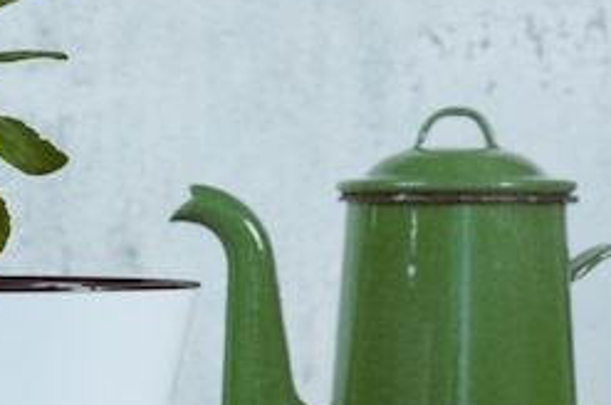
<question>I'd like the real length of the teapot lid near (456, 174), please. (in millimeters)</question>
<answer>I make the teapot lid near (456, 174) about 96 millimeters.</answer>
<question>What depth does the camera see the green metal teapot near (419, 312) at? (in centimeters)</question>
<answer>I'd estimate 126.8 centimeters.</answer>
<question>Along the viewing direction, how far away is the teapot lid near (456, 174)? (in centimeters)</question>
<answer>125.9 centimeters, roughly.</answer>
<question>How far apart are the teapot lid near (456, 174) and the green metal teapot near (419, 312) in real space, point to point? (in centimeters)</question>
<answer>Best guess: 6.0 centimeters.</answer>
